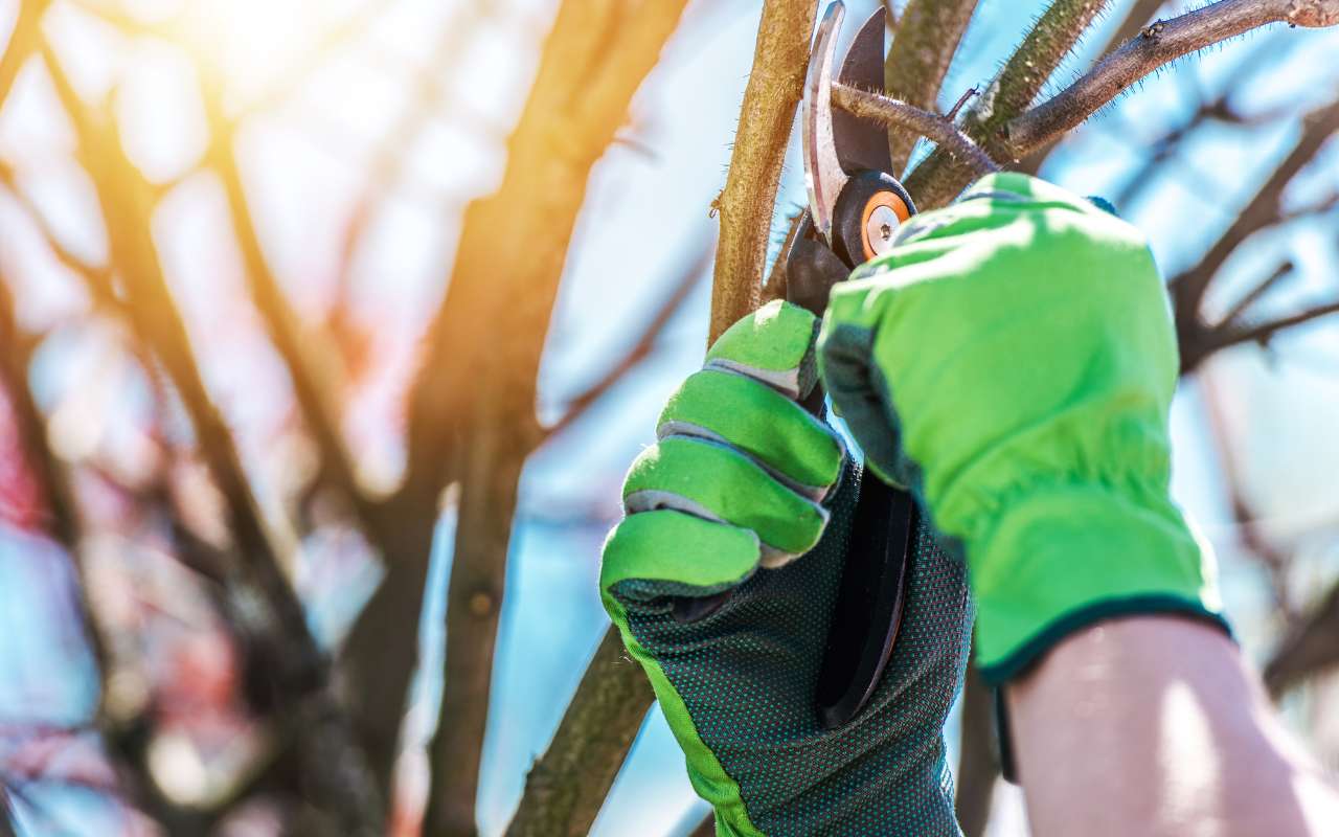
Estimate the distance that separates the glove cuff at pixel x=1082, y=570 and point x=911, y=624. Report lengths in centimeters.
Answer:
22.0 centimeters.
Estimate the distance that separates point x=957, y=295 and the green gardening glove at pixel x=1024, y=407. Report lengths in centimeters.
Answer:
4.8 centimeters.
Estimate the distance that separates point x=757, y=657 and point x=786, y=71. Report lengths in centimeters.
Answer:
25.5 centimeters.
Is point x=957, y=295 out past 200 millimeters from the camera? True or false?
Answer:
True.
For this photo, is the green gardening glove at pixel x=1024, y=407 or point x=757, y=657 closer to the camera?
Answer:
The green gardening glove at pixel x=1024, y=407.
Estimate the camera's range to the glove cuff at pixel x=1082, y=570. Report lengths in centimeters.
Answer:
52.7 centimeters.
